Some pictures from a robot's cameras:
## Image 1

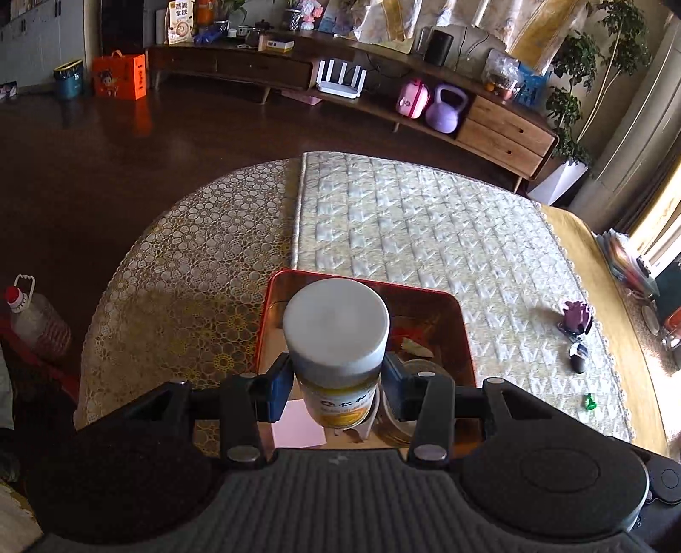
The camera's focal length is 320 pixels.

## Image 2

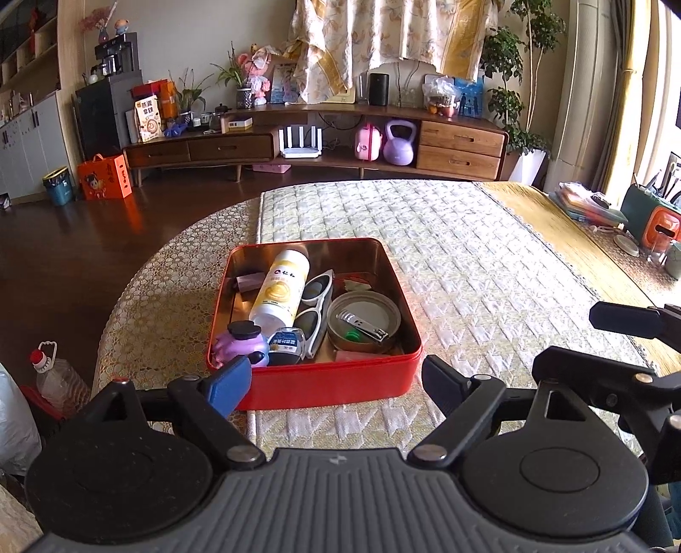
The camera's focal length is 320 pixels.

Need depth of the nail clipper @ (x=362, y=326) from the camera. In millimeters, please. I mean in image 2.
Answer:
I'd say 307 mm.
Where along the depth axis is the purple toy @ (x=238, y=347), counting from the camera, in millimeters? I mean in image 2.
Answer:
Roughly 251 mm.
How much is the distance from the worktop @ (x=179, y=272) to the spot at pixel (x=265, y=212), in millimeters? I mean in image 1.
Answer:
Estimated: 144 mm.
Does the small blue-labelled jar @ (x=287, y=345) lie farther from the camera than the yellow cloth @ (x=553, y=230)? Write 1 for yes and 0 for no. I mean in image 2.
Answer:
0
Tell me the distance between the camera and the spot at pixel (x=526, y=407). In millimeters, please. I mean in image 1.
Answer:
Around 73 mm.
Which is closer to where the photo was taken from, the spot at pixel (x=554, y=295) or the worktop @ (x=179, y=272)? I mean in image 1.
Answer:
The worktop @ (x=179, y=272) is closer.
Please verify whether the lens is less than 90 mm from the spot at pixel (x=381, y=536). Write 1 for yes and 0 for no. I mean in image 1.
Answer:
1
